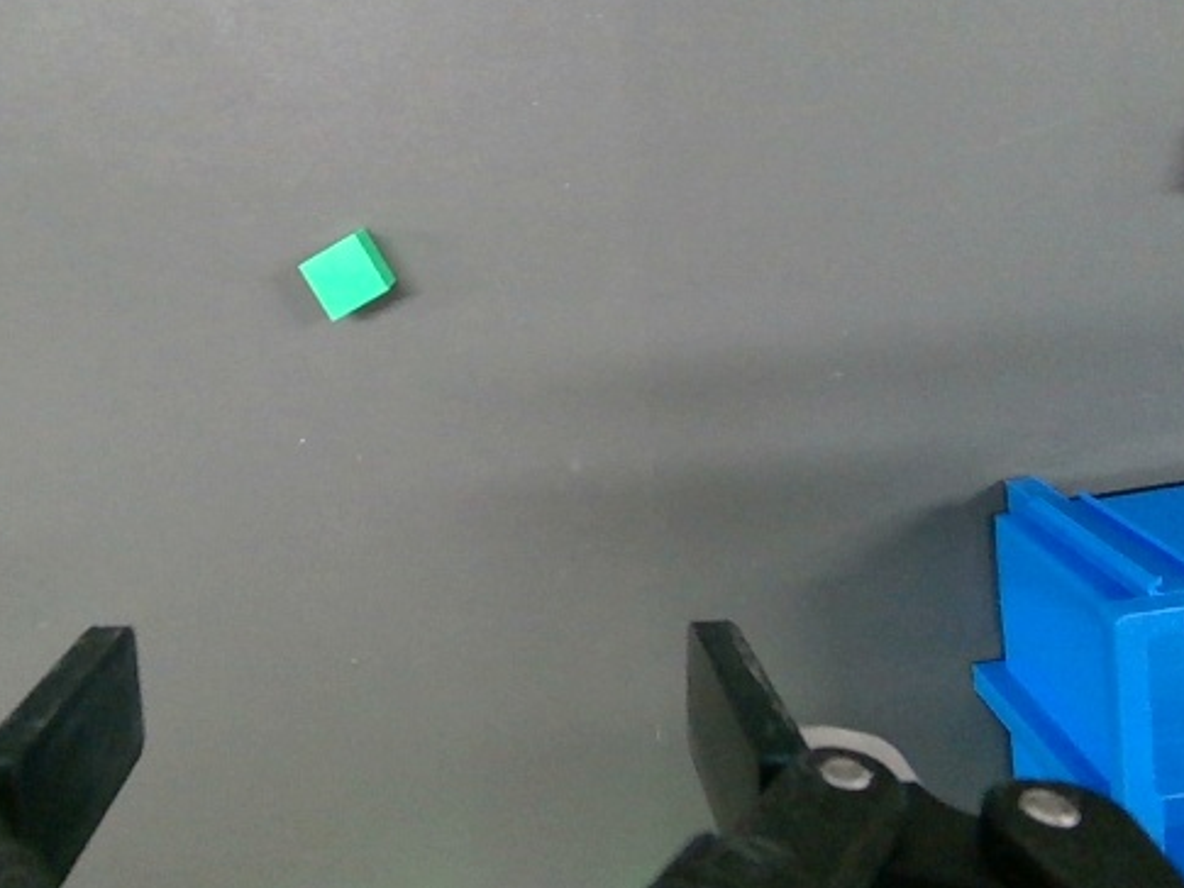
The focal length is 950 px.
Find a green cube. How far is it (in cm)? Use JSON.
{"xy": [347, 276], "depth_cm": 50.5}
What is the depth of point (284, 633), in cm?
57.5
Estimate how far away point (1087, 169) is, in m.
0.51
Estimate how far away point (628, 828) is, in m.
0.59
